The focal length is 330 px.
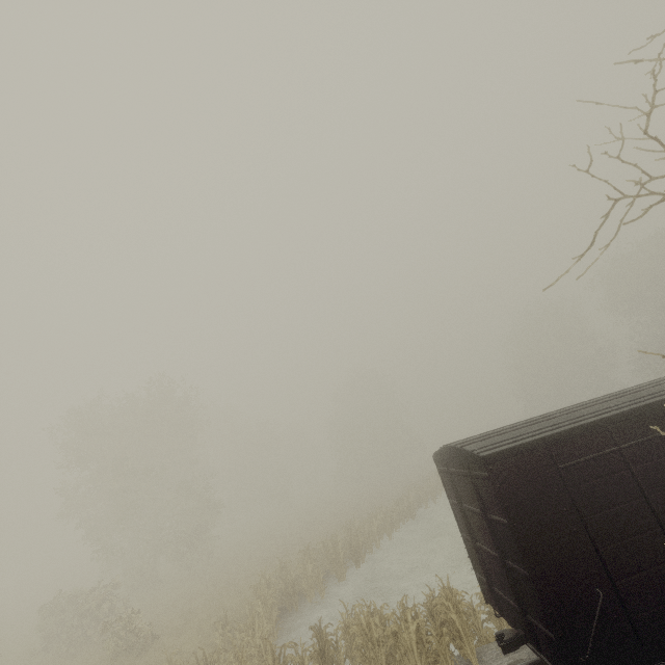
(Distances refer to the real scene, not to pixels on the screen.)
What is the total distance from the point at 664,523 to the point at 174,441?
32.7 meters

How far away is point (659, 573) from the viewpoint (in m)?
5.81

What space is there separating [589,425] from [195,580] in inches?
1130

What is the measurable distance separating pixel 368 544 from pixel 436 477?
14.5 metres

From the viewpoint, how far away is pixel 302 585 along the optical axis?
54.6ft

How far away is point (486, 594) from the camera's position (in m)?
8.35

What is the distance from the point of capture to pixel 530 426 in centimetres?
749

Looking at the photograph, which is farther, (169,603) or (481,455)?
(169,603)

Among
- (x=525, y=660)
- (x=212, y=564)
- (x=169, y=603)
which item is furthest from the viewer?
(x=212, y=564)

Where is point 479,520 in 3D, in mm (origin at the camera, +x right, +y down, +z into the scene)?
(3332, 4250, 7535)

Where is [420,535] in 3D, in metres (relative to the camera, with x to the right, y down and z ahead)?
(5.81, 13.43, 21.98)

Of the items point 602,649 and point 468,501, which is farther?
point 468,501

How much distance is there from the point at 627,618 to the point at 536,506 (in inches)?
80.6

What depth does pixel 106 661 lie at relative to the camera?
49.0 ft

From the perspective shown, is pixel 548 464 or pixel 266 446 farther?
pixel 266 446

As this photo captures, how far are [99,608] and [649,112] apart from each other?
28.3m

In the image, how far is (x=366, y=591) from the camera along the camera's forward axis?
16.0 meters

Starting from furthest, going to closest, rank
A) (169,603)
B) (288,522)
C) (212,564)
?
(288,522), (212,564), (169,603)

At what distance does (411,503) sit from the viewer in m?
26.7

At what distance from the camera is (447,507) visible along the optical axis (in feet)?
88.2
